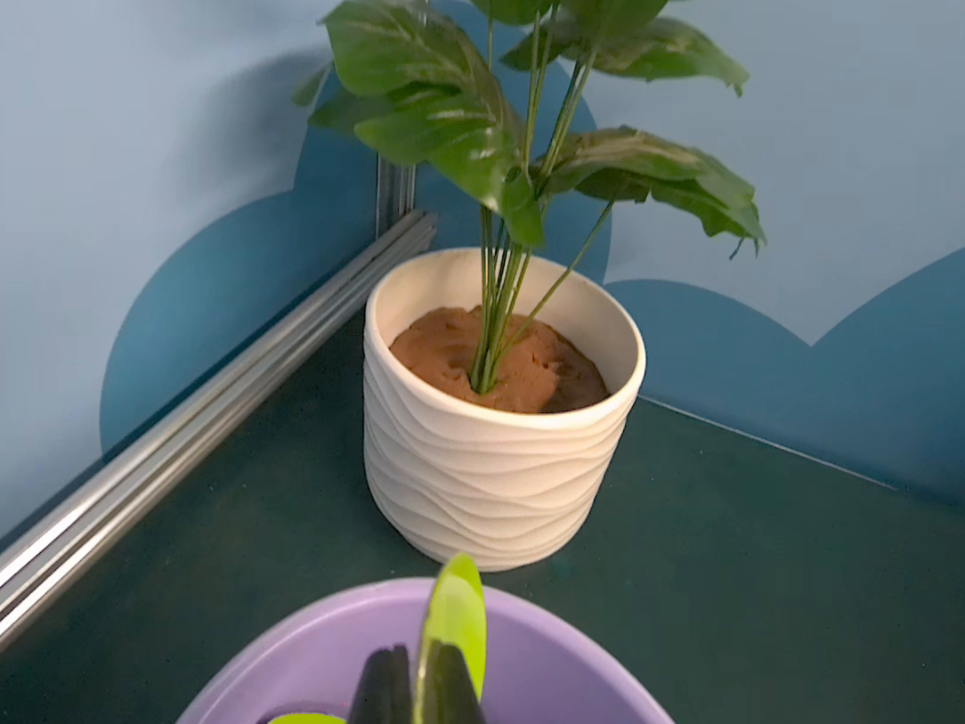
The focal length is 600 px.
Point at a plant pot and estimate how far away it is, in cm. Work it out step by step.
Position in the image: (482, 482)
Endpoints: (364, 381), (615, 444)
Apparent span = √((615 − 364)² + (444 − 381)²) = 259 px
True span ≈ 17.3 cm
Distance = focal length × true span / apparent span = 600 × 17.3 / 259 = 40.1 cm
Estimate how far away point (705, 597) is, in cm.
45.5
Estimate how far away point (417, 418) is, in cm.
38.6
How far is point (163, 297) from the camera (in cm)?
45.4
